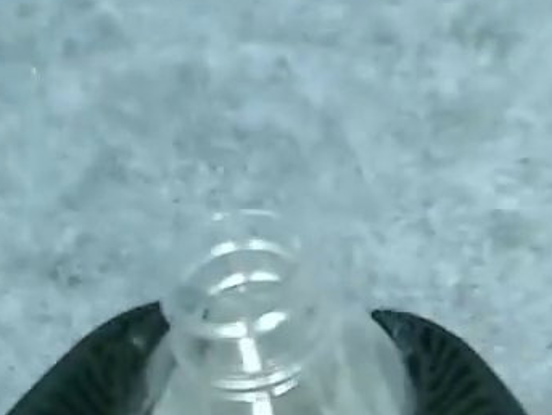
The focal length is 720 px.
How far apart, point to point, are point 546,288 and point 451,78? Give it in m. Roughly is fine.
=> The distance is about 0.04 metres.
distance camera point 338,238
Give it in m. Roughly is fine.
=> It's roughly 0.12 metres from the lens.
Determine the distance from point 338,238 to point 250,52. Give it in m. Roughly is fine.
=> Around 0.04 metres.
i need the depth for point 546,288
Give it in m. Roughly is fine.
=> I'd say 0.12 metres.
